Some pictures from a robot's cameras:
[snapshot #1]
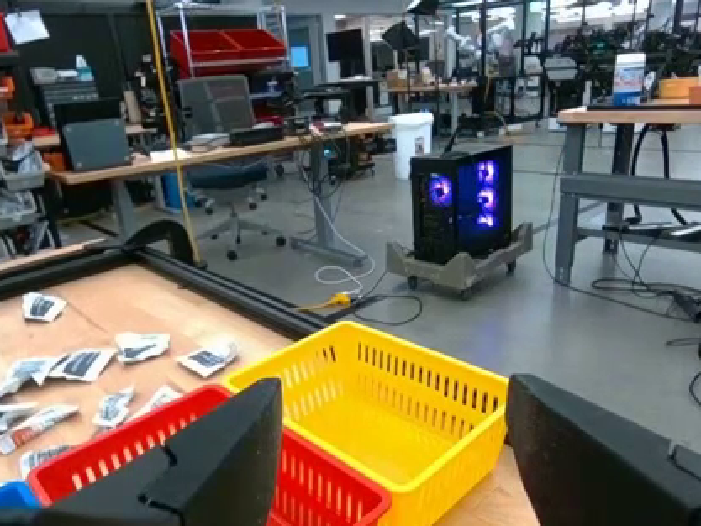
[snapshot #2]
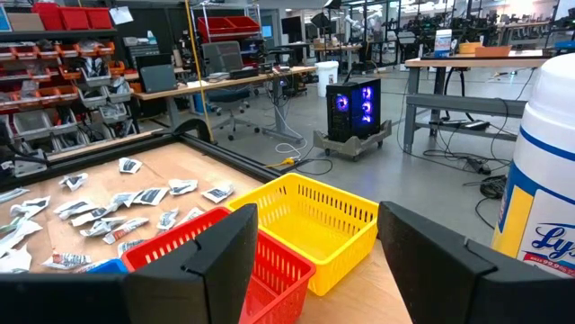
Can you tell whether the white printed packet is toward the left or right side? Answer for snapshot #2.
left
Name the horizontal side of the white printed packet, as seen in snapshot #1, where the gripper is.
right
